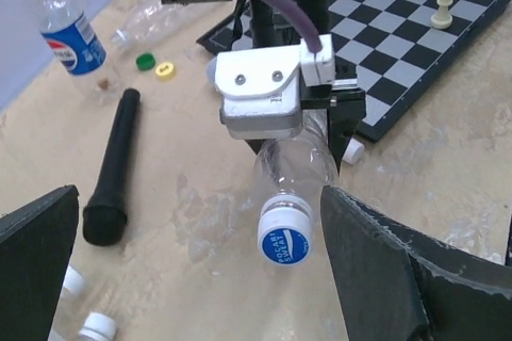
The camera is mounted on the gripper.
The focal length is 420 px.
Where does the black microphone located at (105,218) sit laterally compared with the fingertips?
(a) 11.4 cm to the left
(b) 11.4 cm to the right
a
tcp to the bottle located at (56,13) along the approach axis, how far
(a) 8.4 cm
(b) 36.5 cm
(c) 17.5 cm
b
left or right of the jaws: the bottle located at (56,13)
(a) left
(b) right
a
Is the gripper currently to the right of the white cap located at (99,328), so that it must move left?
(a) Yes
(b) No
a
